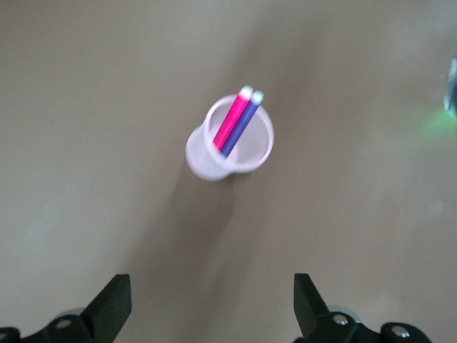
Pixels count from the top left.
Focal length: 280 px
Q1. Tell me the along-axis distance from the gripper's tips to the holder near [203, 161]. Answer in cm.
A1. 20.2

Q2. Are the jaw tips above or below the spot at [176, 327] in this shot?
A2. above

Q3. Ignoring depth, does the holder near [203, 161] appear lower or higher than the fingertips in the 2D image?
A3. higher

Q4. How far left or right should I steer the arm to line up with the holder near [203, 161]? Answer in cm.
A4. 2.5 left

